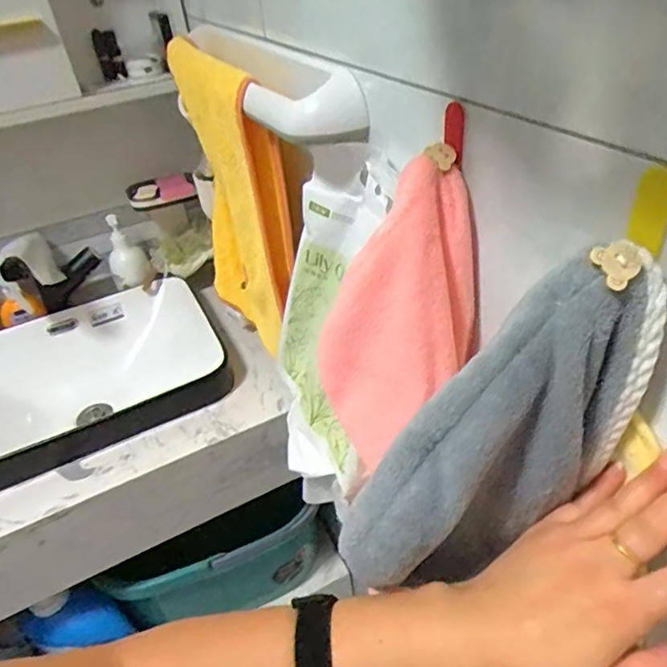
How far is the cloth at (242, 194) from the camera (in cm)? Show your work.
Opposite edges: (207, 54), (272, 355)
Physical size ~ 39.9 cm
Size in pixels = sqrt((272 - 207)**2 + (355 - 54)**2) = 308 px
Focal length ~ 540 px
Depth = focal length * physical size / size in pixels = 540 * 39.9 / 308 = 70.0 cm
